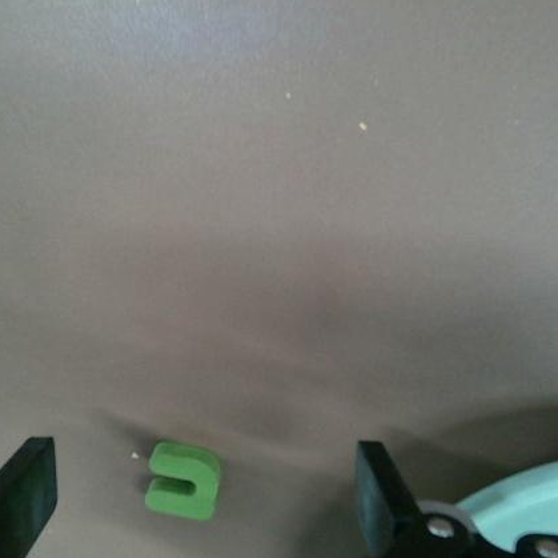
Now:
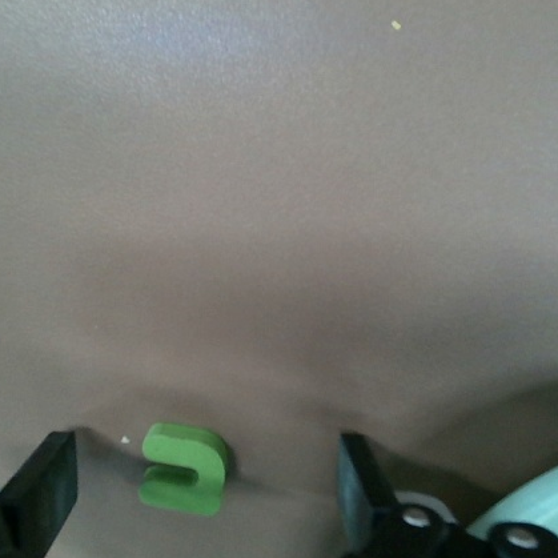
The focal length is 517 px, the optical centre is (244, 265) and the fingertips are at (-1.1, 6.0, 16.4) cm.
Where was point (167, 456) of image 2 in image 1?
[169, 470]
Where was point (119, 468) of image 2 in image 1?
[129, 476]
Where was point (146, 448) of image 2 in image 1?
[152, 463]
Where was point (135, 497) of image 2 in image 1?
[142, 502]
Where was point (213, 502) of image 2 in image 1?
[209, 508]
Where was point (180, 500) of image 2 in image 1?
[180, 506]
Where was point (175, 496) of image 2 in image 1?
[176, 503]
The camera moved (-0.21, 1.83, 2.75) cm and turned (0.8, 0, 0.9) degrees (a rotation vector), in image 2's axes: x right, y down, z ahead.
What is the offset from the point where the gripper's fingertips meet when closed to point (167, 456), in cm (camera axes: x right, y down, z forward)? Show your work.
Same point in image 1: (169, 470)
Lens distortion: small
Without the rotation = (169, 470) rotated by (-0.8, 0, -0.9) degrees = (172, 480)
Parallax in y = 480 − 456 = 24 px
Pixels from centre = 480 − 265 = 215 px
Depth = (focal length × move down − pixels from centre × move ahead) ÷ parallax = (517 × 1.83 − 215 × 2.75) ÷ 24 = (946.11 − 591.25) ÷ 24 = 354.86 ÷ 24 = 14.8 cm
Right of the camera = (x − centre x) × depth ÷ focal length = (167 − 244) × 14.8 ÷ 517 = -2.2 cm
Down from the camera = (y − centre y) × depth ÷ focal length = (456 − 265) × 14.8 ÷ 517 = 5.5 cm
Offset = (right, down, depth) − fingertips = (-2.2, 5.5, 14.8) − (-1.1, 6.0, 16.4) = (-1.1, -0.5, -1.6) cm
Between the fingers? yes
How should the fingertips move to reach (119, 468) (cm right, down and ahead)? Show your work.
Same point in image 1: (129, 476)
Lens distortion: small, but there's too little parallax to triangulate reliably
Estimated depth ≈ 15.3 cm
Right of the camera = (x − centre x) × depth ÷ focal length = (119 − 244) × 15.3 ÷ 517 = -3.7 cm
Down from the camera = (y − centre y) × depth ÷ focal length = (468 − 265) × 15.3 ÷ 517 = 6.0 cm
Offset = (right, down, depth) − fingertips = (-3.7, 6.0, 15.3) − (-1.1, 6.0, 16.4) = (-2.6, 0.0, -1.1) cm
Between the fingers? maybe
